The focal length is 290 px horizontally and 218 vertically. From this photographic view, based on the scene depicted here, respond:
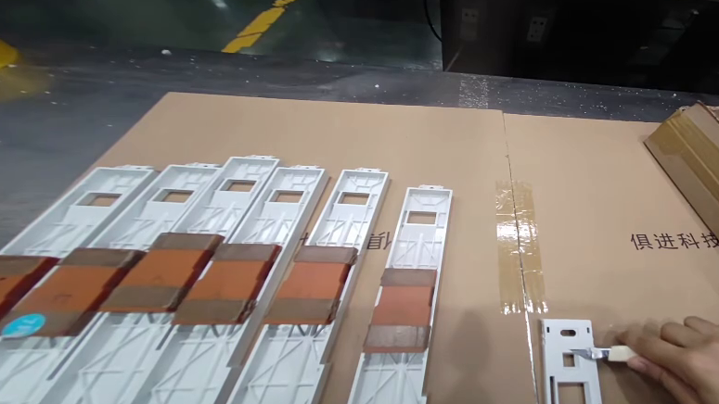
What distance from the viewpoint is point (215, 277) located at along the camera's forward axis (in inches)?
12.62

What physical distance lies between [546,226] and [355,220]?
0.205 m

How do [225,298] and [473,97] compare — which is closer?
[225,298]

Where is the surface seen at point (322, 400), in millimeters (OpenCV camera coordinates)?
(-22, 195, 262)

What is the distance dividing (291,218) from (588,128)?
417 millimetres

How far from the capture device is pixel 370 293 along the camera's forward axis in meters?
0.301

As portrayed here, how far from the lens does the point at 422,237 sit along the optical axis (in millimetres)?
310

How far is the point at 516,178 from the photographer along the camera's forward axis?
1.058 ft

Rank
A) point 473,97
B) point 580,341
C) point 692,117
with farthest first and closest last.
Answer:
point 473,97
point 692,117
point 580,341

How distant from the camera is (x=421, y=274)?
26.4 centimetres

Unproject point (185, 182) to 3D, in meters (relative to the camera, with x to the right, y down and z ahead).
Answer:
(-0.164, -0.029, 0.428)

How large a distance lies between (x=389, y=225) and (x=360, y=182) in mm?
78

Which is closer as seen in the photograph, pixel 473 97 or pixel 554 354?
pixel 554 354

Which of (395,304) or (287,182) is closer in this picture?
(395,304)

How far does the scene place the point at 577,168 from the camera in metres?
0.310

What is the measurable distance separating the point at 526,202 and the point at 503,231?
0.057 meters

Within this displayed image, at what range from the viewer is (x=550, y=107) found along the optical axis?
39.0 centimetres

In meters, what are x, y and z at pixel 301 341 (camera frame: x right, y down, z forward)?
(-0.039, 0.147, 0.287)

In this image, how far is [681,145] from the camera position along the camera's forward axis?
0.242m

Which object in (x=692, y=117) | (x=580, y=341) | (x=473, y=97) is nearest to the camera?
(x=580, y=341)

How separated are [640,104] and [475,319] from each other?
523 millimetres

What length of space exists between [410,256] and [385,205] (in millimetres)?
86

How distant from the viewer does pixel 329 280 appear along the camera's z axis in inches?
11.29
